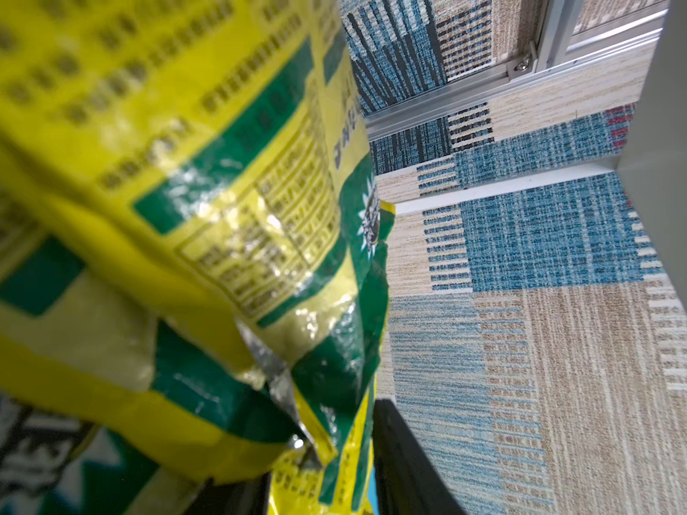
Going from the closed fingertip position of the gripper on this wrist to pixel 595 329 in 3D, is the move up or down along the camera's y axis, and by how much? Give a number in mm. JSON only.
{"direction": "down", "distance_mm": 42}

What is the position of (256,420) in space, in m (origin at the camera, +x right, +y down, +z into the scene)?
(-0.020, 0.035, 0.066)

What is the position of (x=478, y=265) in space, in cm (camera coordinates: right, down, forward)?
(21.7, 1.1, 48.3)

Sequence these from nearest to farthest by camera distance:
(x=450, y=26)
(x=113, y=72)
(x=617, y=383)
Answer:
(x=113, y=72), (x=450, y=26), (x=617, y=383)

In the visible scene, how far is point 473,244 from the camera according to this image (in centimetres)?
48.8

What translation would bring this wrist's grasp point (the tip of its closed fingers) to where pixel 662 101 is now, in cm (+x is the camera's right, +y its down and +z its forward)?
(14.7, -11.3, 3.9)

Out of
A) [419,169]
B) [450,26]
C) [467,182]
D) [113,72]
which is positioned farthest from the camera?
[419,169]

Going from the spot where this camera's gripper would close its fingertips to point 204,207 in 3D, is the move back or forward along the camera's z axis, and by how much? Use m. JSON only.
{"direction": "back", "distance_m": 0.051}

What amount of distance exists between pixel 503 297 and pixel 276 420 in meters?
0.473

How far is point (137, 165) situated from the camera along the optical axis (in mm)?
40

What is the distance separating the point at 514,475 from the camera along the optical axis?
0.438 meters

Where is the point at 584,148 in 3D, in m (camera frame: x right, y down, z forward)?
(0.342, -0.146, 0.429)

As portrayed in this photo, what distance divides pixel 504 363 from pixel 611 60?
1.360ft

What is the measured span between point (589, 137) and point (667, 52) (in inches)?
14.84

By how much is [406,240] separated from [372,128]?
204mm

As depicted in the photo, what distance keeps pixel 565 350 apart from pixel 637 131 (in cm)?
35.9

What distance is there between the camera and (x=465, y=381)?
477 mm

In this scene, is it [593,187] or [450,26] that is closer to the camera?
[450,26]

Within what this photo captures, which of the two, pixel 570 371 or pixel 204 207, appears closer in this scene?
pixel 204 207

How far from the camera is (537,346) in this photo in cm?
43.8

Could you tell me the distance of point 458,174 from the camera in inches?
19.87

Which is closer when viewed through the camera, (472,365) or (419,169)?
(472,365)

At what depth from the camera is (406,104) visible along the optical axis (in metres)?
0.502

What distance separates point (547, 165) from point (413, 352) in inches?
13.69

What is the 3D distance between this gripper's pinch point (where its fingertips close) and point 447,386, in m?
0.454

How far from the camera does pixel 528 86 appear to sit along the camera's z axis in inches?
17.48

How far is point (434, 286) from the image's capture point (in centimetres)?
51.2
